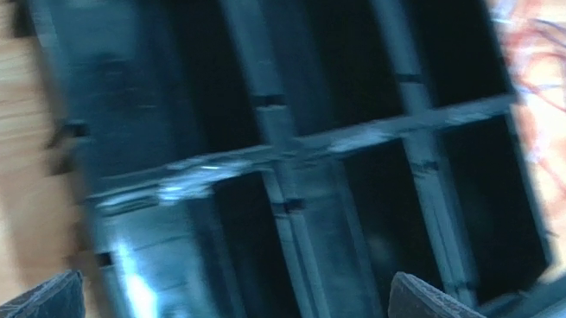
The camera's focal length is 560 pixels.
With 110 millimetres more along my pointing direction, would I still be short of the black organizer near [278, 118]? True or false?

true

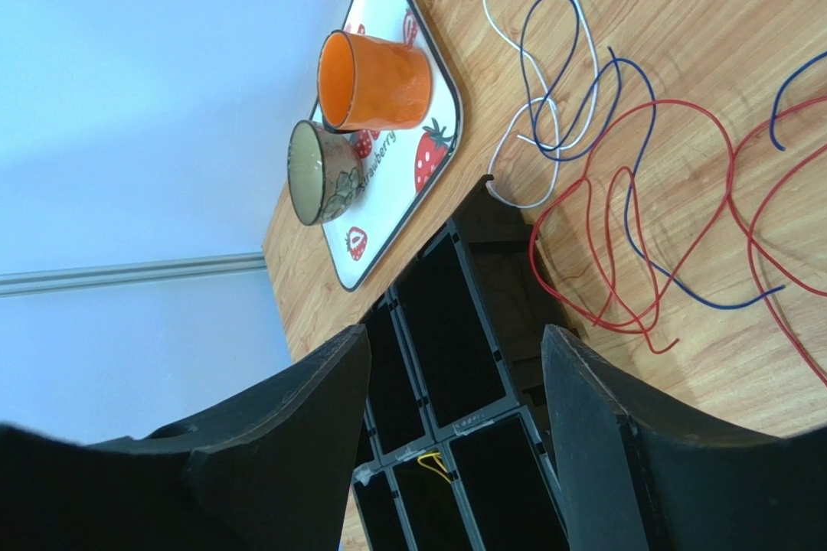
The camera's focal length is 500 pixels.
With 400 millimetres more along my pointing direction, would I still be short of the orange cup? True or false?

false

